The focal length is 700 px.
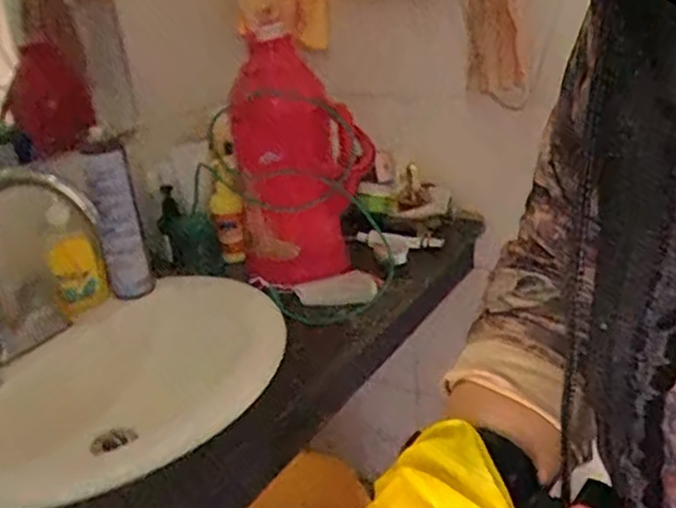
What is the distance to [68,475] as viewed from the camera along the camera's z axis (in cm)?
102.6

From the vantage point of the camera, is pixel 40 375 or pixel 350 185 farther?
pixel 350 185

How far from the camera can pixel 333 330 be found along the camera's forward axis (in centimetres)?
92.4

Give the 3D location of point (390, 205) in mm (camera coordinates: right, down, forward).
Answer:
(91, -85, 1214)

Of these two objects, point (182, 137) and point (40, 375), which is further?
point (182, 137)

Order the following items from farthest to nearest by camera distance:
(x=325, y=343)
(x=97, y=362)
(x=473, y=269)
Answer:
(x=473, y=269)
(x=97, y=362)
(x=325, y=343)

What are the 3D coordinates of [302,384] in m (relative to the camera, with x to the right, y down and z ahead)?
(-0.043, 0.160, 0.854)

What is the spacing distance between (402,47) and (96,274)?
582 mm

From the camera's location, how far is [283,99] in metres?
0.99

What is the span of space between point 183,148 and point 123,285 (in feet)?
1.03

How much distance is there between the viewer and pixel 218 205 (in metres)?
1.13

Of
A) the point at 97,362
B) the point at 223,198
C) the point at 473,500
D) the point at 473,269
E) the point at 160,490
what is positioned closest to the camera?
the point at 473,500

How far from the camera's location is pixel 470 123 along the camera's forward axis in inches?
46.37

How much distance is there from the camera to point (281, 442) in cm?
82.7

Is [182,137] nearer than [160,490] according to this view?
No

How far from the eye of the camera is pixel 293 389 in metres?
0.84

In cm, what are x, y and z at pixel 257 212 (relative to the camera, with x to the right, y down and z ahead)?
(-11.5, -6.0, 100.1)

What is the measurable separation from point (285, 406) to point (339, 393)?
10.4cm

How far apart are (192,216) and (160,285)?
0.12 metres

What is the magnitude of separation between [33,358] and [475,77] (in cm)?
76.1

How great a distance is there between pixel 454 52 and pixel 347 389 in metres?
0.58

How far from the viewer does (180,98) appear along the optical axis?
3.765 feet

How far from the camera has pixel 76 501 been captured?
68.6 cm
